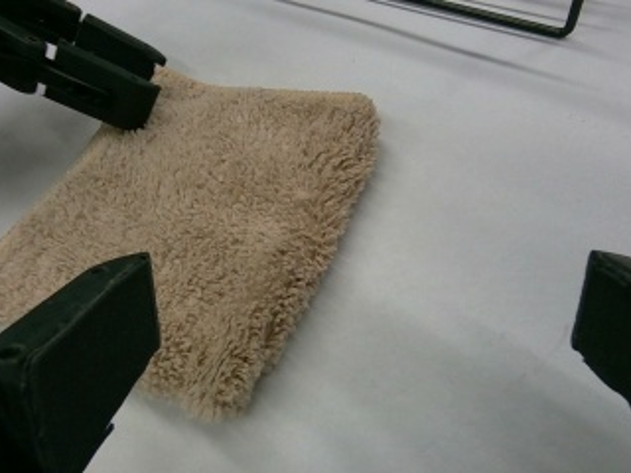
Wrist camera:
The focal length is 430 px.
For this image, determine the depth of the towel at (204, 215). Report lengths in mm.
About 160 millimetres.

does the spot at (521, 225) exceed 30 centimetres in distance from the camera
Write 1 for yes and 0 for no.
0

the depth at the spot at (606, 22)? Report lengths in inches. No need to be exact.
About 8 inches.

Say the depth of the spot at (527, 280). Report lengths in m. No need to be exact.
About 0.13 metres.

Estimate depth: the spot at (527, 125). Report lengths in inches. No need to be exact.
About 7 inches.

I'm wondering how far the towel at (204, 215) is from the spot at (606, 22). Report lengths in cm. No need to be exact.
About 20 centimetres.

